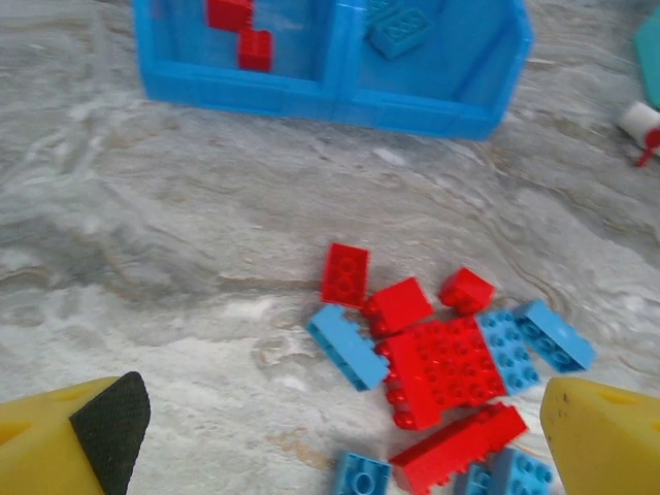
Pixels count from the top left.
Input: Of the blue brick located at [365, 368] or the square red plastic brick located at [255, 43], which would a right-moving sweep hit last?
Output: The blue brick.
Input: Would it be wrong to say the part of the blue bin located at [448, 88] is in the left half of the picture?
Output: Yes.
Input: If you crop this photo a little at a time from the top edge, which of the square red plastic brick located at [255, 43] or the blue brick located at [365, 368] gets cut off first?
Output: The square red plastic brick.
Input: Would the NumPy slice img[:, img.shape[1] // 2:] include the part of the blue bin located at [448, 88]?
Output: Yes.
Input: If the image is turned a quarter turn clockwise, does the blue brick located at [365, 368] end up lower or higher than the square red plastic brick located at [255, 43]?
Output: Lower.
